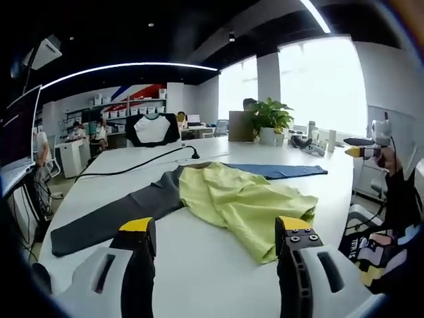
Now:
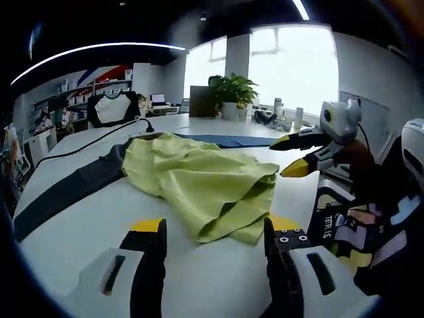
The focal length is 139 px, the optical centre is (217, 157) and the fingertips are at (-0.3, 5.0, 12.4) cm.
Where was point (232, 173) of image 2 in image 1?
[283, 208]
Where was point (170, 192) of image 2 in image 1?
[236, 225]
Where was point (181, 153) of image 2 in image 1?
[236, 187]
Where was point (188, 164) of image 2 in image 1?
[244, 198]
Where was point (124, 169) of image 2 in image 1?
[184, 200]
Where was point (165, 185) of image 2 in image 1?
[229, 218]
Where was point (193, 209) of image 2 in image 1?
[256, 238]
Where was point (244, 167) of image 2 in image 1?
[291, 201]
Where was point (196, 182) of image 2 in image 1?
[254, 215]
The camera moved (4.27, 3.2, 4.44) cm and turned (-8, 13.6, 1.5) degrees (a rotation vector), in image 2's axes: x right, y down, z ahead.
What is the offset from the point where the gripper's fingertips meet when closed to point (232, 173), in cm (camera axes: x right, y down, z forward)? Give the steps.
Same point in image 1: (283, 208)
Lens distortion: too large to triangulate
Depth by eye: about 19.4 cm
Right of the camera = (x - centre x) * depth / focal length = (232 - 217) * 19.4 / 139 = 2.1 cm
Down from the camera = (y - centre y) * depth / focal length = (173 - 157) * 19.4 / 139 = 2.2 cm
From the fingertips = (right, down, depth) - fingertips = (2.1, 2.2, 19.4) - (-0.3, 5.0, 12.4) = (2.4, -2.8, 7.0) cm
Would the fingertips close on that exact spot? no
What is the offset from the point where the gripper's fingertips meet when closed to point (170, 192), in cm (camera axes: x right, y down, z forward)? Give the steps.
Same point in image 1: (236, 225)
Lens distortion: too large to triangulate
Depth by eye: about 17.0 cm
Right of the camera: about -6.1 cm
Down from the camera: about 4.6 cm
From the fingertips = (right, down, depth) - fingertips = (-6.1, 4.6, 17.0) - (-0.3, 5.0, 12.4) = (-5.8, -0.4, 4.6) cm
Would the fingertips close on that exact spot? no
